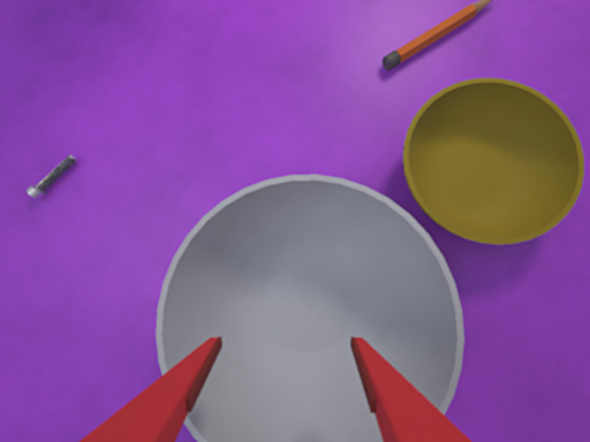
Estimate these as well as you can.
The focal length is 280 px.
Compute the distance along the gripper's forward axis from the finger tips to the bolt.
~3.8 inches.

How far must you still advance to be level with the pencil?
~4.3 inches.

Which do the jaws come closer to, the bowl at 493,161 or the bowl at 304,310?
The bowl at 304,310.

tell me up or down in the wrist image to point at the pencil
Up.

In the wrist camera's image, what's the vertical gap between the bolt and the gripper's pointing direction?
2.6 inches up.

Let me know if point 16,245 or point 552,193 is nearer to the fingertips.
Point 552,193.

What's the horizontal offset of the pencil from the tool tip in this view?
3.8 inches right.

